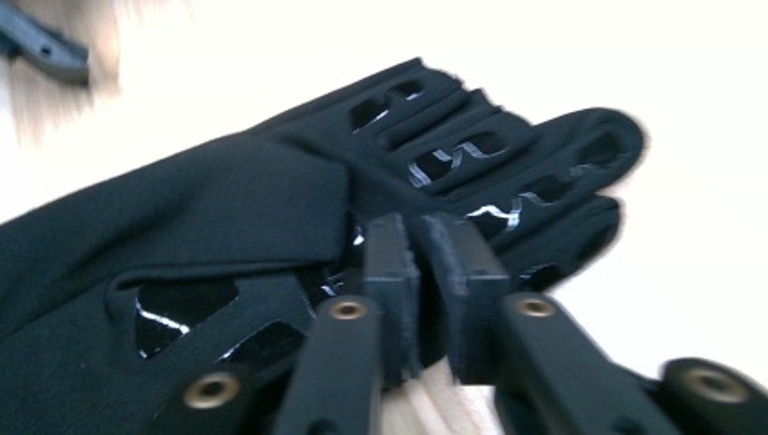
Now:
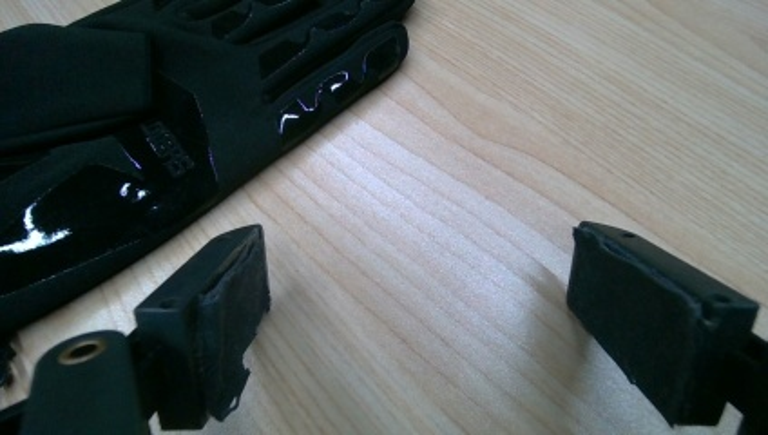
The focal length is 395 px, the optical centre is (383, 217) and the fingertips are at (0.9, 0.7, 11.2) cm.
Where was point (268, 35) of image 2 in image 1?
[466, 188]
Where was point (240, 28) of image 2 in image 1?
[442, 178]
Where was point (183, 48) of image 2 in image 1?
[380, 190]
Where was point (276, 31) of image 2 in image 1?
[475, 184]
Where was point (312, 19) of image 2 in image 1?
[517, 175]
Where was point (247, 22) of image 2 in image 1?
[451, 173]
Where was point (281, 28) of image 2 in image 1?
[480, 180]
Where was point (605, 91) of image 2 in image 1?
out of view
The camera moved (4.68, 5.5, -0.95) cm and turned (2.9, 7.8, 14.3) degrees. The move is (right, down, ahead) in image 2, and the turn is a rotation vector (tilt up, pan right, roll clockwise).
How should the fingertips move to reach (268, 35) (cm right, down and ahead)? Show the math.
Match in image 1: (466, 188)
Lens distortion: small
Without the rotation = (466, 188) rotated by (-2.9, -7.8, -14.3) degrees = (404, 196)
Disparity in y = 196 − 35 = 161 px
Pixels from centre = 196 − 217 = -21 px
Depth = (focal length × move down − pixels from centre × move ahead) / disparity = (395 × 5.5 − (-21) × (-0.95)) / 161 = (2172.5 − 19.95) / 161 = 2152.55 / 161 = 13.4 cm
Right of the camera = (x − centre x) × depth / focal length = (268 − 383) × 13.4 / 395 = -3.9 cm
Down from the camera = (y − centre y) × depth / focal length = (35 − 217) × 13.4 / 395 = -6.2 cm
From the fingertips = (right, down, depth) − fingertips = (-3.9, -6.2, 13.4) − (0.9, 0.7, 11.2) = (-4.8, -6.9, 2.2) cm
Would the fingertips close on that exact spot? no
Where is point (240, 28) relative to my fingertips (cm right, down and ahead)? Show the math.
Match in image 1: (442, 178)
Lens distortion: small
Without the rotation = (442, 178) rotated by (-2.9, -7.8, -14.3) degrees = (379, 192)
Disparity in y = 192 − 28 = 164 px
Pixels from centre = 192 − 217 = -25 px
Depth = (focal length × move down − pixels from centre × move ahead) / disparity = (395 × 5.5 − (-25) × (-0.95)) / 164 = (2172.5 − 23.75) / 164 = 2148.75 / 164 = 13.1 cm
Right of the camera = (x − centre x) × depth / focal length = (240 − 383) × 13.1 / 395 = -4.7 cm
Down from the camera = (y − centre y) × depth / focal length = (28 − 217) × 13.1 / 395 = -6.3 cm
From the fingertips = (right, down, depth) − fingertips = (-4.7, -6.3, 13.1) − (0.9, 0.7, 11.2) = (-5.6, -7.0, 1.9) cm
Would the fingertips close on that exact spot? no
